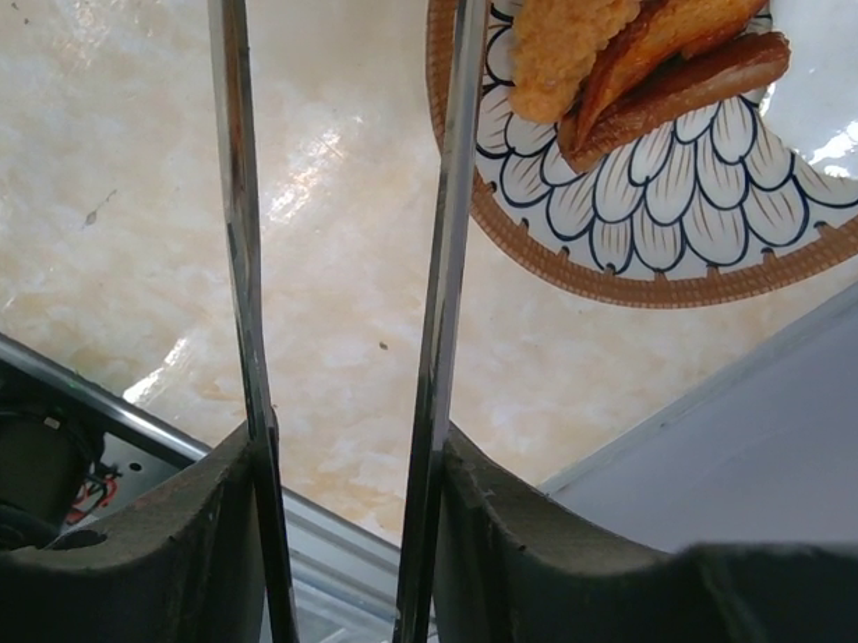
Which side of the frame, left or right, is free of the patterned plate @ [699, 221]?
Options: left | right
left
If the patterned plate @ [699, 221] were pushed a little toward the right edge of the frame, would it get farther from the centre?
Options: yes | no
yes
